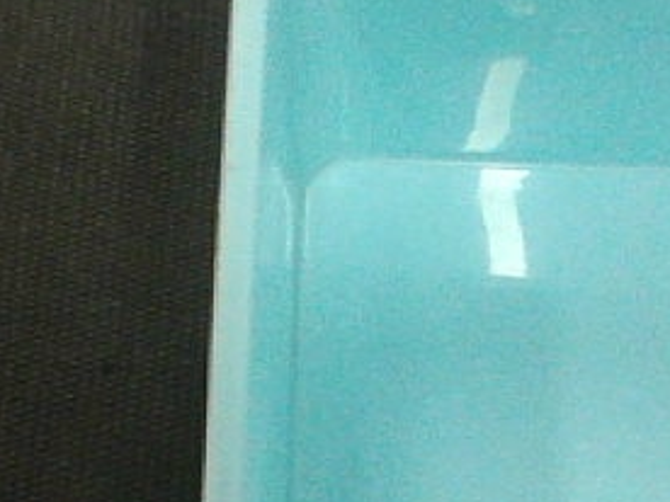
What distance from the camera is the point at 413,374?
22.5cm

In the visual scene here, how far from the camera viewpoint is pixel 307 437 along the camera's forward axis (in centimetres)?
21.9

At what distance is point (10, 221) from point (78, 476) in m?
0.05

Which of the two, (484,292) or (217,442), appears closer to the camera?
(217,442)

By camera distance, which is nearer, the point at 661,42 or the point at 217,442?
the point at 217,442

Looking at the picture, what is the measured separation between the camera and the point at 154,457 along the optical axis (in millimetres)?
211

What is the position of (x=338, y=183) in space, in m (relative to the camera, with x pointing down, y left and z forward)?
(-0.013, -0.001, 0.233)

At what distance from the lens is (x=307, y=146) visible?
22.1cm

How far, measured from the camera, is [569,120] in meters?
0.23

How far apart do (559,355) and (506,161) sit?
0.04 meters

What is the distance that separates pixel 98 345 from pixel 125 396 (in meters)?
0.01

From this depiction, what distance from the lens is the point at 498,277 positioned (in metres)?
0.23

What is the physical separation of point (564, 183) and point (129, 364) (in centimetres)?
9.2

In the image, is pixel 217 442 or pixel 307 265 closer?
pixel 217 442

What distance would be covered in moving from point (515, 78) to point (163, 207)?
0.07 m

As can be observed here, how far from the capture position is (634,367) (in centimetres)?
23.0

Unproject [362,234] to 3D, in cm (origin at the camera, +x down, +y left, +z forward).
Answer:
(-0.3, -0.5, 23.1)

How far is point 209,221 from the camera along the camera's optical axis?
0.23 meters

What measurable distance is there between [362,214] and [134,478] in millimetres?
66

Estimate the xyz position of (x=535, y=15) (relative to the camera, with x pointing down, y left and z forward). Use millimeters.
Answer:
(-38, -32, 201)

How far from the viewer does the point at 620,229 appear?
9.33 inches
